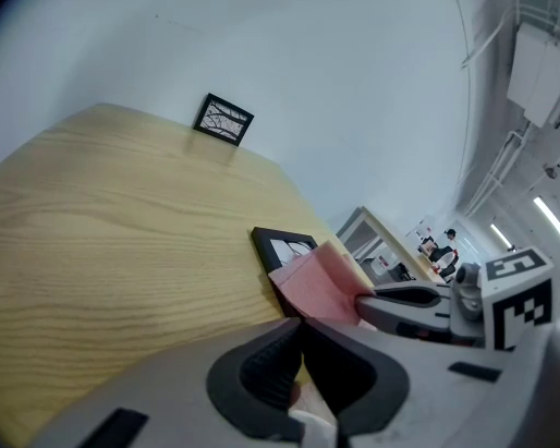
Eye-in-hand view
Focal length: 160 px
| the cloth at (319, 280) range from camera | 16.8 centimeters |
| viewer distance to the spot at pixel (355, 234) | 118.0 centimeters |
| camera-to-spot at pixel (270, 311) distance | 14.1 centimeters |
| the cloth at (319, 280) to the spot at pixel (367, 265) dist | 229.5 centimeters |
| the spot at pixel (331, 201) z-depth | 89.0 centimeters |
| the spot at pixel (340, 150) depth value | 67.3 centimeters |
| the spot at pixel (190, 224) camera range | 17.1 centimeters |
